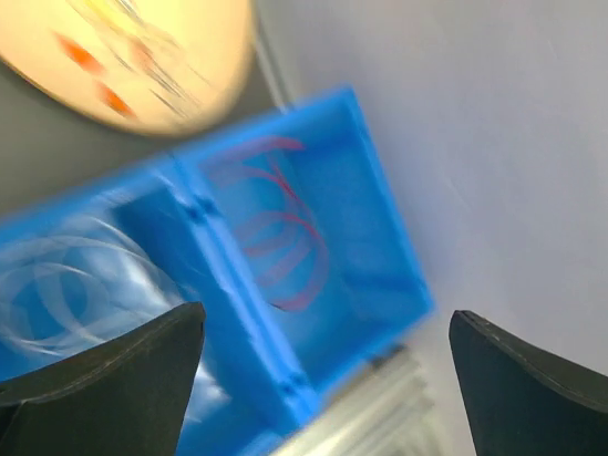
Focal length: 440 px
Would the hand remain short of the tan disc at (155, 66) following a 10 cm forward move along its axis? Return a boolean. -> True
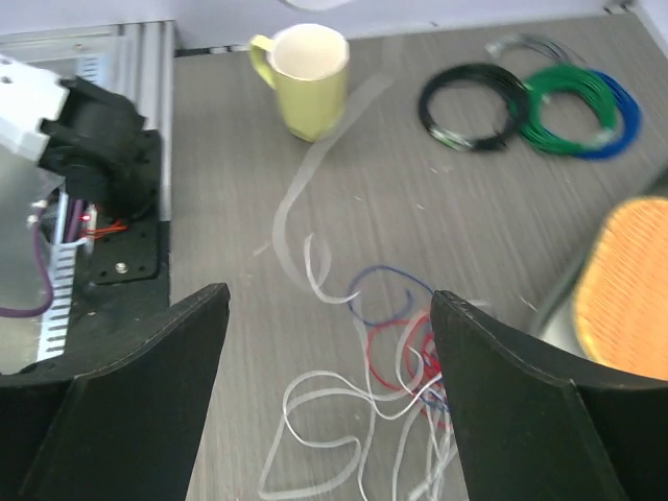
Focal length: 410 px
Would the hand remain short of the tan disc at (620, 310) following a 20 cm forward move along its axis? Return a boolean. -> False
